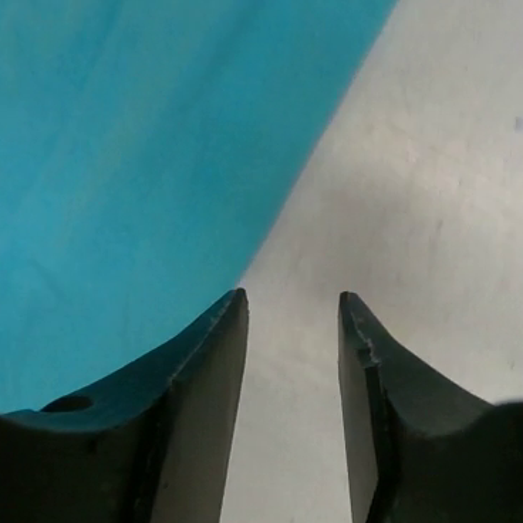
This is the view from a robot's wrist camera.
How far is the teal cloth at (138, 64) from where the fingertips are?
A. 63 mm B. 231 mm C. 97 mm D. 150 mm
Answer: D.
